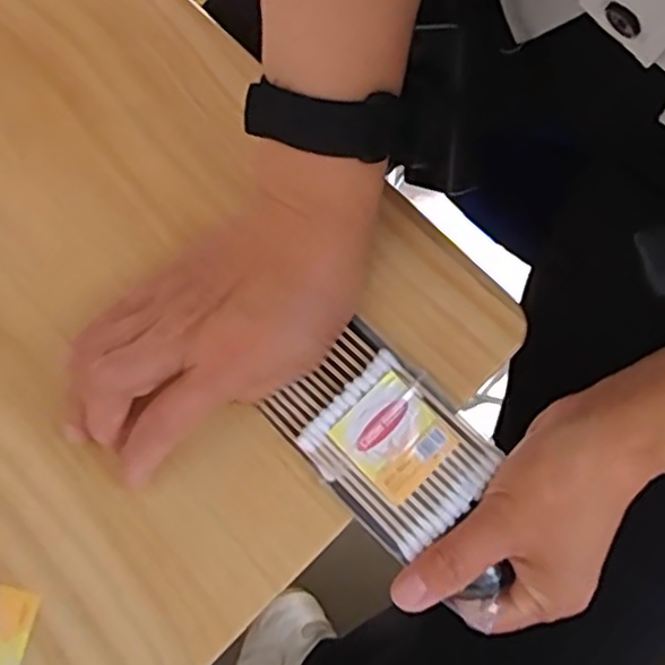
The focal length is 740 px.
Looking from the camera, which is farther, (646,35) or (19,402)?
(19,402)

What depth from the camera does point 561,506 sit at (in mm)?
301

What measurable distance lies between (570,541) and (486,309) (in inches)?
4.17

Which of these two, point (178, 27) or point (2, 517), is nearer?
point (2, 517)

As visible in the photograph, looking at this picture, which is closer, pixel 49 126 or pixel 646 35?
pixel 646 35

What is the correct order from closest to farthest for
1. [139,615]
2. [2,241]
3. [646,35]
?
[646,35] → [139,615] → [2,241]

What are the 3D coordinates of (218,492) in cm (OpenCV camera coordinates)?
(-4.8, 6.8, 33.1)

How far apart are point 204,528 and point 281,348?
0.08 meters

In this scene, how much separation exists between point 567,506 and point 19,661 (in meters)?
0.23

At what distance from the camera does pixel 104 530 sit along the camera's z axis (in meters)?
0.33

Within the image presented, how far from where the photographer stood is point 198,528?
1.071 feet

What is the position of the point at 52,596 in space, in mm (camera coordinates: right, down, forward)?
(-116, 109, 330)

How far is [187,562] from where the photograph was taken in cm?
32.3

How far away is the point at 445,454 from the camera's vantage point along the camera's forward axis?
325 mm

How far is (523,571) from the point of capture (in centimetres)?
31.2

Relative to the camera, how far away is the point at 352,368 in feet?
1.09

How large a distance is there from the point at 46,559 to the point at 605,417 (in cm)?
24.0

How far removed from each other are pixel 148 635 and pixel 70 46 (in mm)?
299

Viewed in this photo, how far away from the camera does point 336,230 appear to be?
307 mm

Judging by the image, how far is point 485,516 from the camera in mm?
311

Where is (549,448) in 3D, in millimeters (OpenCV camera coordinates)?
(89, 47, 307)

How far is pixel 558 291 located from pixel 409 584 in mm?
185

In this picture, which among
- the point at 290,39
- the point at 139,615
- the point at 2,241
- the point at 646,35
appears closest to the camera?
the point at 646,35
